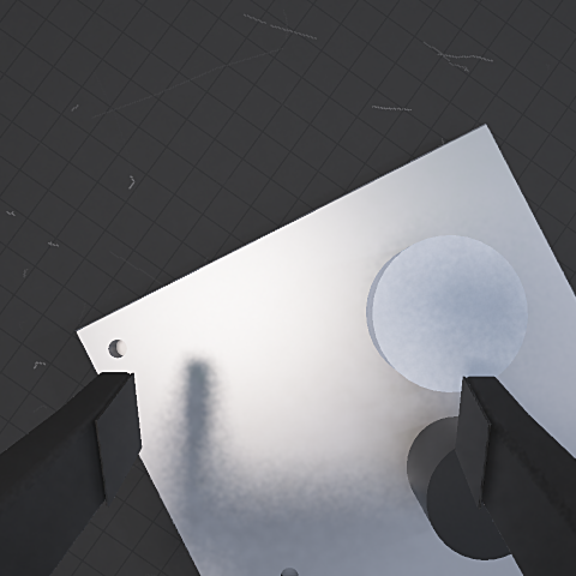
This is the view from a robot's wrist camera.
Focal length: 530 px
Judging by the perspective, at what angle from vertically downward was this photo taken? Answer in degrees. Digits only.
3
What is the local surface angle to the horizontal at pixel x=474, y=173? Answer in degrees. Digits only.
0
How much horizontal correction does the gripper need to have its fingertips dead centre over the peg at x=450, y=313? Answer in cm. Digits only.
5
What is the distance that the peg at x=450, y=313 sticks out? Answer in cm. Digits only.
2
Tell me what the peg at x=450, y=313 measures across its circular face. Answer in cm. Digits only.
5
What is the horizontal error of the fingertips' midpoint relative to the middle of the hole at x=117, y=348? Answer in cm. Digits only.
7
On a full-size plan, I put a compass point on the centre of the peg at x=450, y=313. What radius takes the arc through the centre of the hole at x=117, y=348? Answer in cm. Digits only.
11
